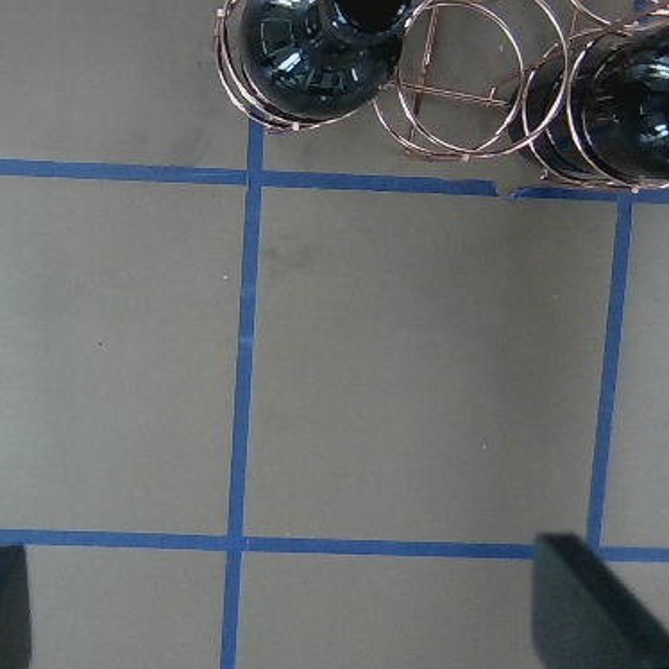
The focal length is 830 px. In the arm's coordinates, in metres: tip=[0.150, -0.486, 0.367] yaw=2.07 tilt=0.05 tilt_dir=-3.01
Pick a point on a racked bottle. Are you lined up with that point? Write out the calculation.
Racked bottle: pixel (322, 20)
Where the gripper would land: (223, 318)
Gap right in the picture ≈ 0.030 m
Gap up in the picture ≈ 0.132 m
Picture right, in the arm's axes = (cos(yaw), sin(yaw)) = (cos(2.07), sin(2.07)) = (-0.479, 0.878)
Picture up, in the arm's axes = (-sin(yaw), cos(yaw)) = (-0.878, -0.479)
Move = gap right * picture right + gap up * picture up = 0.030 * (-0.479, 0.878) + 0.132 * (-0.878, -0.479) = (-0.130, -0.037) m
Target = tip + move = (0.150, -0.486) + (-0.130, -0.037) = (0.020, -0.523) m
Distance to move = sqrt((-0.130)^2 + (-0.037)^2) = 0.135 m
Lined up (within 0.02 m)? 0.135 >= 0.02, so no
